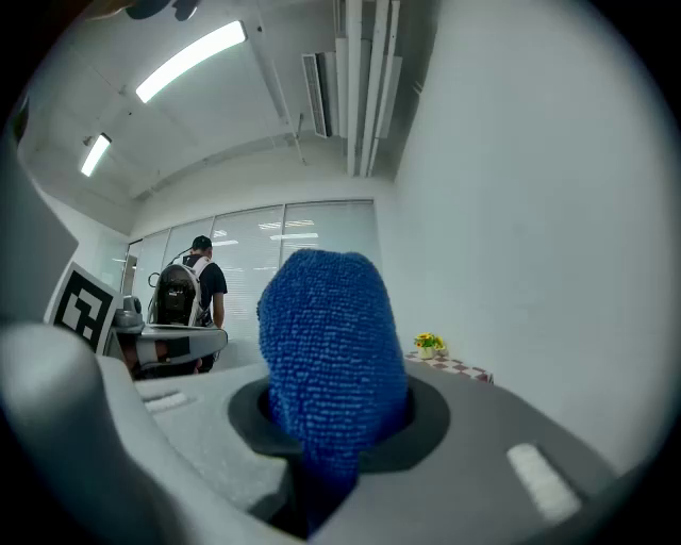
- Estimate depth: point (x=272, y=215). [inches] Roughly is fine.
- Close to 71 in.
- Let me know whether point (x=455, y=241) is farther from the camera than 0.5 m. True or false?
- True
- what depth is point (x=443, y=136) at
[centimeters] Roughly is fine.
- Roughly 75 cm.
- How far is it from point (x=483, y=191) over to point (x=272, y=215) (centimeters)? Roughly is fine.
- My estimate is 197 cm.
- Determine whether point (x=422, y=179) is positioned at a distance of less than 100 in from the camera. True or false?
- True
